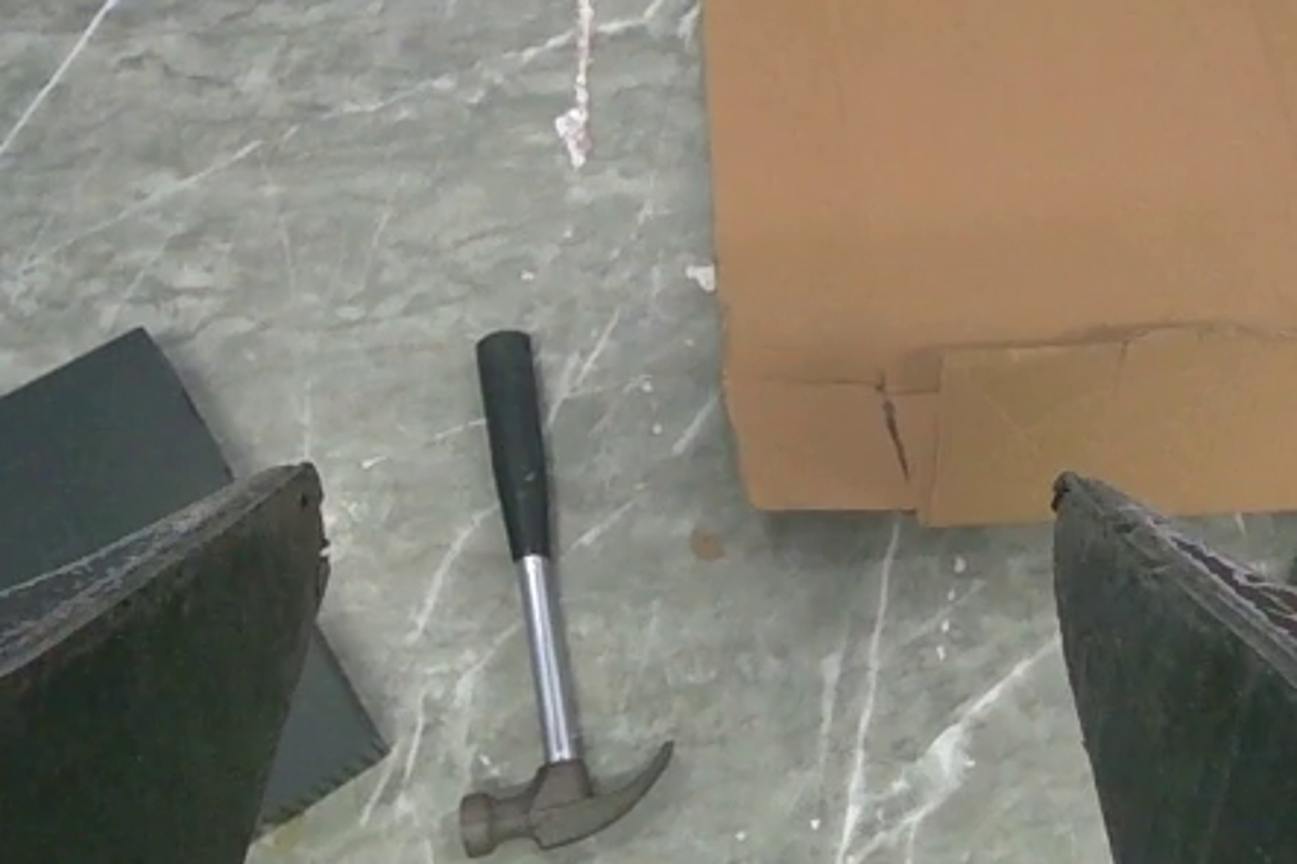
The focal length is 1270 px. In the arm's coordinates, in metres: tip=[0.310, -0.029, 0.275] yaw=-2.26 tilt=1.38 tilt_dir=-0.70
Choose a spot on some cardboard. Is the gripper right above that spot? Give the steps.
Cardboard: pixel (1234, 133)
Spot straight below the gripper: (637, 811)
Error right in the picture ~ 0.227 m
Error up in the picture ~ 0.264 m
Picture right, in the arm's axes = (cos(yaw), sin(yaw)) = (cos(-2.26), sin(-2.26)) = (-0.636, -0.772)
Picture up, in the arm's axes = (-sin(yaw), cos(yaw)) = (0.772, -0.636)
Move = error right * picture right + error up * picture up = 0.227 * (-0.636, -0.772) + 0.264 * (0.772, -0.636) = (0.059, -0.343) m
New position = tip + move = (0.310, -0.029) + (0.059, -0.343) = (0.369, -0.372) m
Length of the move = sqrt(0.059**2 + (-0.343)**2) = 0.348 m
Lined up (within 0.02 m)? 0.348 >= 0.02, so no
